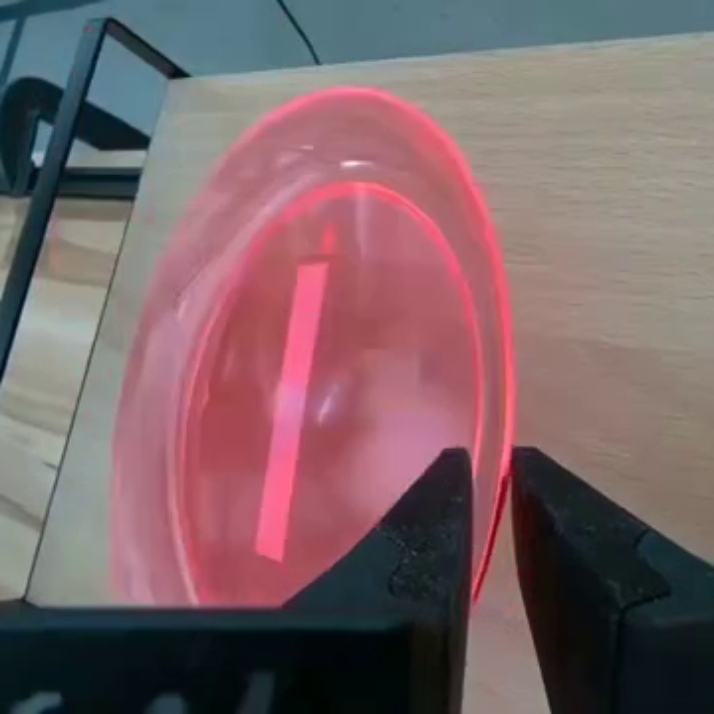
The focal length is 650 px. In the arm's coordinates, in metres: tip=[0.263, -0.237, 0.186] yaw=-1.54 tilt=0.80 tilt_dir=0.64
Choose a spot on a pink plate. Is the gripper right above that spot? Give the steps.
Pink plate: pixel (318, 363)
Spot straight below the gripper: (573, 487)
Error right in the image: about -0.070 m
Error up in the image: about 0.036 m
Image right, in the arm's axes = (cos(yaw), sin(yaw)) = (cos(-1.54), sin(-1.54)) = (0.031, -1.000)
Image up, in the arm's axes = (-sin(yaw), cos(yaw)) = (1.000, 0.031)
Move = error right * image right + error up * image up = -0.070 * (0.031, -1.000) + 0.036 * (1.000, 0.031) = (0.034, 0.071) m
Target = tip + move = (0.263, -0.237) + (0.034, 0.071) = (0.297, -0.166) m
Distance to move = sqrt(0.034^2 + 0.071^2) = 0.079 m
Lined up (within 0.02 m)? 0.079 >= 0.02, so no
